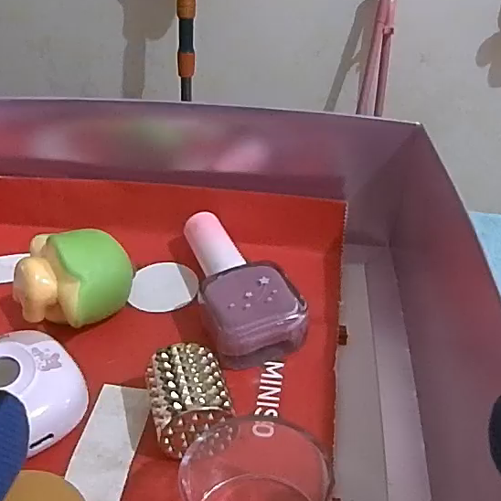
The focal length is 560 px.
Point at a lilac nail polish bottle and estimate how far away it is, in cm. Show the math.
Location: (252, 306)
Opposite edges: (199, 297), (282, 272)
Size in pixels = sqrt((282 - 199)^2 + (297 - 272)^2) = 87 px
Physical size: about 3.3 cm
Distance from the camera = focal length * physical size / size in pixels = 560 * 3.3 / 87 = 21.2 cm
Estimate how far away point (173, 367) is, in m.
0.174
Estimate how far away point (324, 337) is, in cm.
21.6
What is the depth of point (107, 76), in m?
1.197
